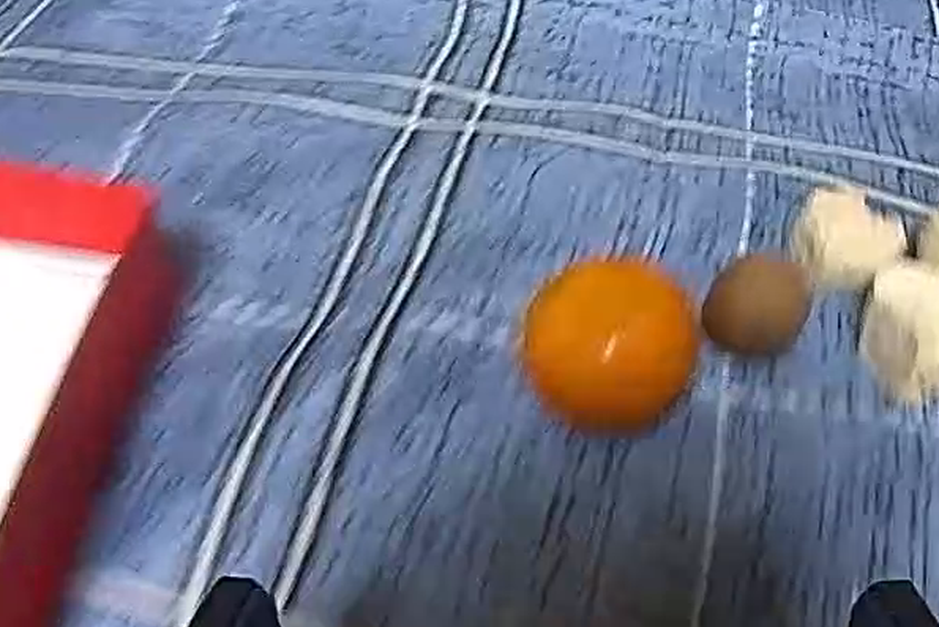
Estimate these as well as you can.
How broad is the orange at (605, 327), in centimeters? 3.2
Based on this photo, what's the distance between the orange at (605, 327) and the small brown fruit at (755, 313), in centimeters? 3.6
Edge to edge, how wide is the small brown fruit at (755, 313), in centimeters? 2.1
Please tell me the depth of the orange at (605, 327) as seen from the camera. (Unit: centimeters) 17.3
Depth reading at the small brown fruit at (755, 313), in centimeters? 19.1
